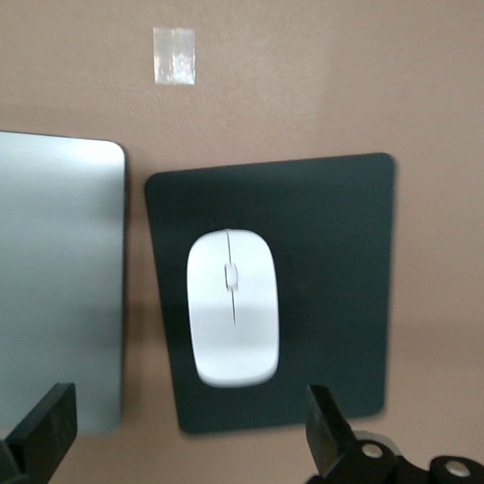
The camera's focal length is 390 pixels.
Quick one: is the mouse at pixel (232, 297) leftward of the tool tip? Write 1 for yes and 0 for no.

0

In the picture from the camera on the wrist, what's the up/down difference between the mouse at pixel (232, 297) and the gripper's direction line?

Jog 1.7 centimetres up.

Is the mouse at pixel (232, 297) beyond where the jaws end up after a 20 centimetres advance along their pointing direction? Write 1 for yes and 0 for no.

0

